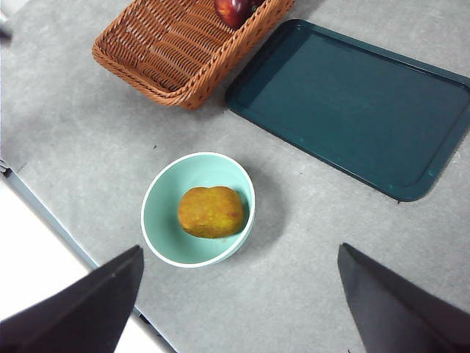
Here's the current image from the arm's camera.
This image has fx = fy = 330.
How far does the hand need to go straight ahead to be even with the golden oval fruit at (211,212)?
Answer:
The remaining forward travel before the fingers are even with the golden oval fruit at (211,212) is 7.6 in.
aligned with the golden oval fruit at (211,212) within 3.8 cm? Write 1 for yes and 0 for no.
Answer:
0
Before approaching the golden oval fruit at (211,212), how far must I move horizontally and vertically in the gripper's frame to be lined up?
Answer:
In the end effector's frame, pointing the fingers straight at the golden oval fruit at (211,212) calls for a shift of 1.2 in to the left and 3.3 in down.
